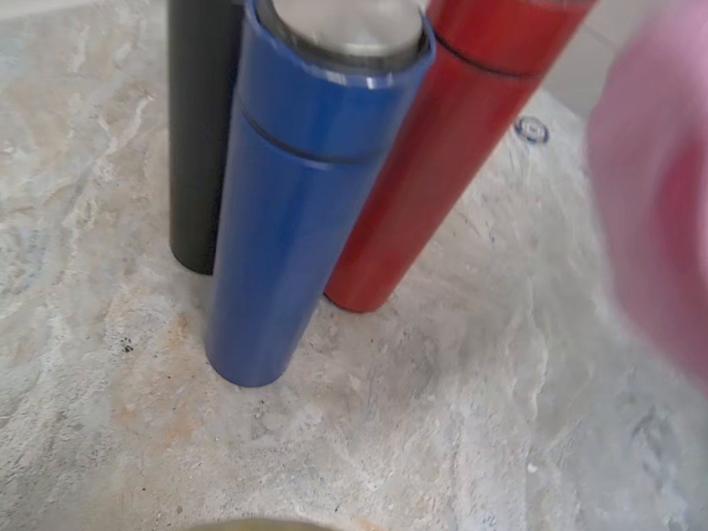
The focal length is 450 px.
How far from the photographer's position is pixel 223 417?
283 mm

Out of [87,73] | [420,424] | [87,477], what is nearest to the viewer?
[87,477]

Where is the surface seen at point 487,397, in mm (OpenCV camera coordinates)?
(95, 95, 363)

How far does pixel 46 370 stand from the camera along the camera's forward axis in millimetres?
257

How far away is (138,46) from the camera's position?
46.7 cm

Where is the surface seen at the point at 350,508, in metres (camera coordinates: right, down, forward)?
(-0.003, 0.145, 0.281)

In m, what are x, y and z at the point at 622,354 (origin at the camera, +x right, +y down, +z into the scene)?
(0.217, 0.073, 0.434)

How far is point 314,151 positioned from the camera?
158mm

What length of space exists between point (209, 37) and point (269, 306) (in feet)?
0.402

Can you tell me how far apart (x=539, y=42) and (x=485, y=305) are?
234 millimetres

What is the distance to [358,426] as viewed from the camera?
0.313 m

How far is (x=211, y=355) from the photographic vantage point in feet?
0.955

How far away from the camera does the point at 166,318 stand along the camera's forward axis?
12.10 inches

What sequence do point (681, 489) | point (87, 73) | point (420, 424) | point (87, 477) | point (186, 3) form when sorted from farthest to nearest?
point (87, 73), point (681, 489), point (420, 424), point (87, 477), point (186, 3)

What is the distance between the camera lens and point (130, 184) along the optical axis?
14.30 inches

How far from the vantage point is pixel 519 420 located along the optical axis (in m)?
0.362

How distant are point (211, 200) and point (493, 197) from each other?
12.33 inches

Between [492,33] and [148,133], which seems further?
[148,133]

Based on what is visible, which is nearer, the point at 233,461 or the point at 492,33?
the point at 492,33

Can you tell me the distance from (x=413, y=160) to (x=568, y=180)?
0.350 m

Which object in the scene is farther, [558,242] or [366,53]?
[558,242]

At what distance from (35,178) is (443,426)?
371mm

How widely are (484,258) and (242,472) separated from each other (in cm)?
28.4
